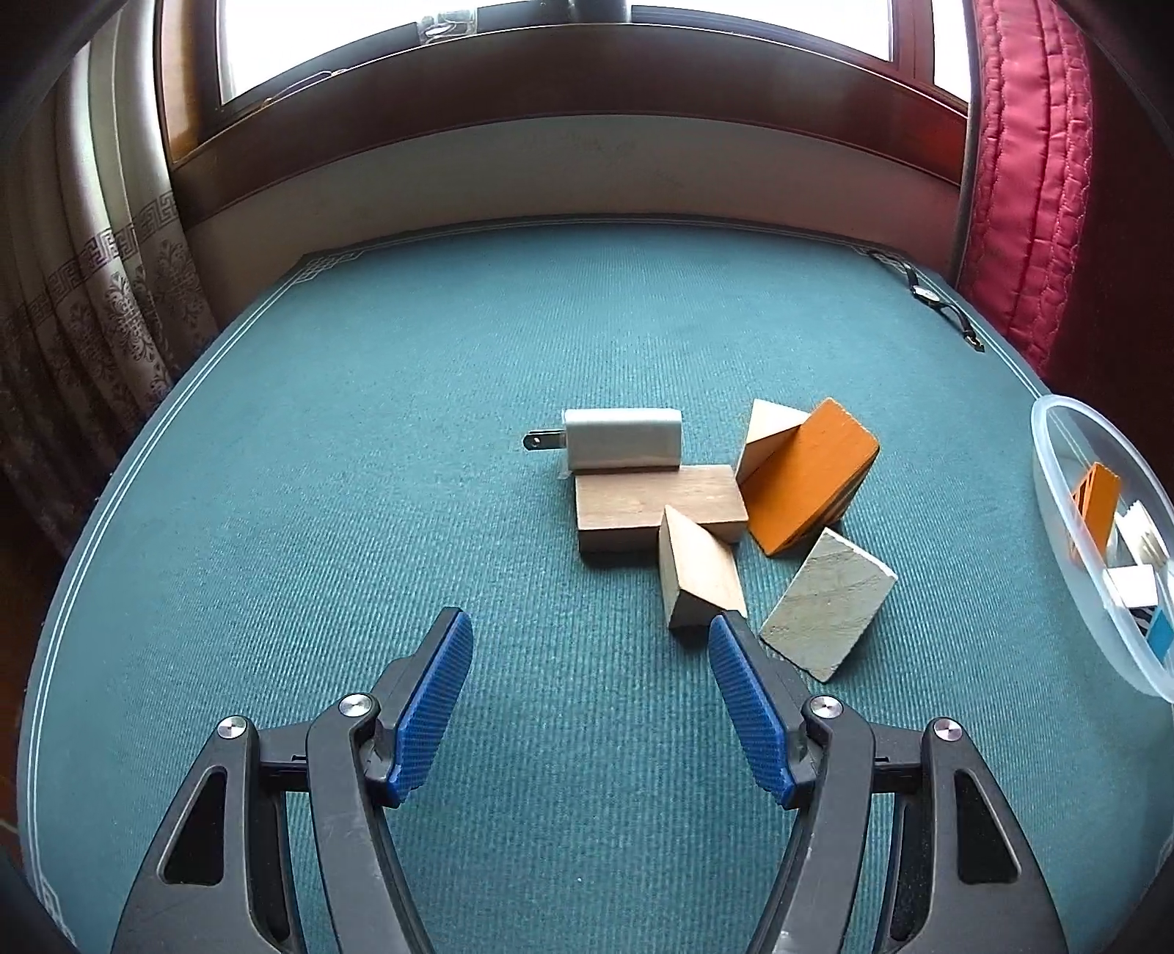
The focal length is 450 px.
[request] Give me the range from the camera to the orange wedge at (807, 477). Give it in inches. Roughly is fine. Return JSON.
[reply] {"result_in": 6}
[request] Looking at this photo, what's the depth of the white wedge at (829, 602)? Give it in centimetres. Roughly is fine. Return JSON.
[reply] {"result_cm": 12}
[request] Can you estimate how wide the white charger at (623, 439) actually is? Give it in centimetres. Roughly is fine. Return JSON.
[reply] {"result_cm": 2}
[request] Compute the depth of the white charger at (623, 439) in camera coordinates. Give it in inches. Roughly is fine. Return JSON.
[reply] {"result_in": 6}
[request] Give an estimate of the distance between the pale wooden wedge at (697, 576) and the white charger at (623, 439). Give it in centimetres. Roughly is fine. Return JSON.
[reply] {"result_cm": 6}
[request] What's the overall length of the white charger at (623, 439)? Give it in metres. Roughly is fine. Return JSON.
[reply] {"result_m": 0.06}
